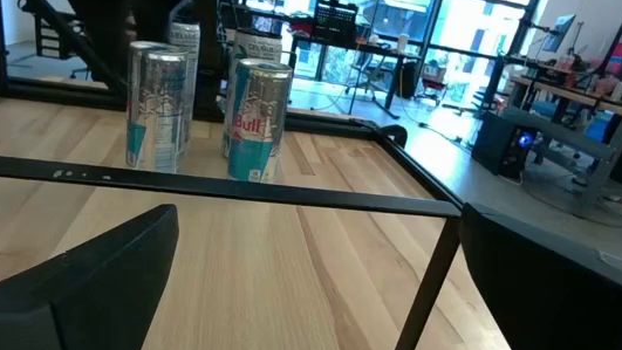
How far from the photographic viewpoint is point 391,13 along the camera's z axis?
4.03 m

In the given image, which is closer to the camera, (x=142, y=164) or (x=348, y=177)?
(x=142, y=164)

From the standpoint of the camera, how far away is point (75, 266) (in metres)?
0.07

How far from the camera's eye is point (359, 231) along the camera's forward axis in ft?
1.52

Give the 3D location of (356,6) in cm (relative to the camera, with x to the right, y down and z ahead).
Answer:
(44.7, -166.2, 371.5)

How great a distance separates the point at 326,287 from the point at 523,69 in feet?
12.74

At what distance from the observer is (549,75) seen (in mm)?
3168

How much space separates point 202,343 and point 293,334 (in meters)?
0.07

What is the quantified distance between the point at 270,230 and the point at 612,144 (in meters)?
2.99

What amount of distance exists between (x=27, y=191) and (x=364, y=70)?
3982 millimetres

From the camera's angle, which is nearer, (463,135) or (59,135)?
(59,135)

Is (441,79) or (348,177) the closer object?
(348,177)

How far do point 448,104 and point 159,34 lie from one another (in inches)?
175.77

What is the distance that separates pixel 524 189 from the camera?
3064mm

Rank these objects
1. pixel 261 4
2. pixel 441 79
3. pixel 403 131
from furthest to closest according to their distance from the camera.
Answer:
pixel 441 79
pixel 261 4
pixel 403 131

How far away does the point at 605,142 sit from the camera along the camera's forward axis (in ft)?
8.90

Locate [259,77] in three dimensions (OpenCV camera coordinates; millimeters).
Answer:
(-48, -90, 347)

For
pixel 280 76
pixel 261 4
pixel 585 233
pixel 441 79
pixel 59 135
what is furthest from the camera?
pixel 441 79

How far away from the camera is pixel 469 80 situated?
4326 mm

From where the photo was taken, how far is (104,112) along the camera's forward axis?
63.2 cm

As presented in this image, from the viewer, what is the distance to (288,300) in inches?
13.15

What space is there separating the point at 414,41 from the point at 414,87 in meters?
0.50

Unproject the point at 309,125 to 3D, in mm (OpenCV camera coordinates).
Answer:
(-3, -103, 793)
